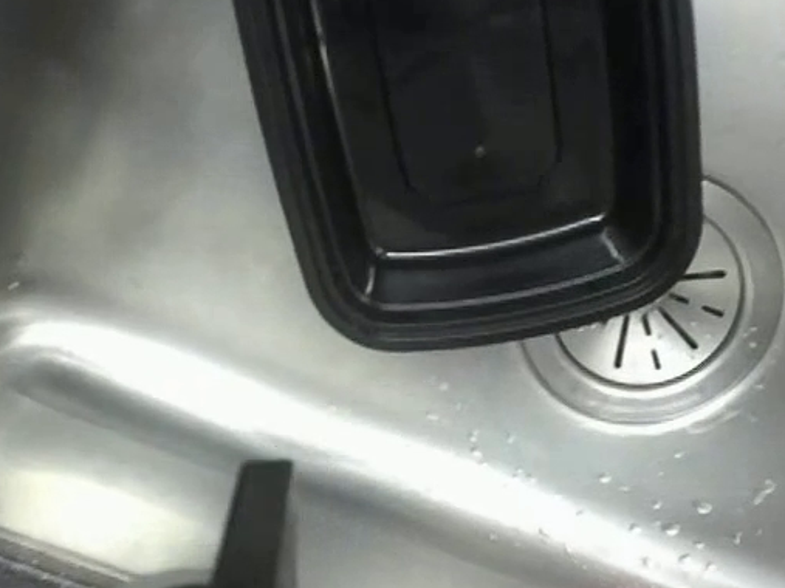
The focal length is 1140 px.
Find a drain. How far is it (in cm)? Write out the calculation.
Pixel: (652, 365)
Opposite edges: (582, 411), (774, 241)
Apparent size = √((774 - 582)² + (411 - 241)²) = 256 px
Actual size ≈ 10.9 cm
Depth = focal length · actual size / apparent size = 1140 · 10.9 / 256 = 48.5 cm
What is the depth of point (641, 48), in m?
0.410
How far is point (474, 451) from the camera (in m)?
0.503
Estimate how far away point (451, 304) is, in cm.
44.2
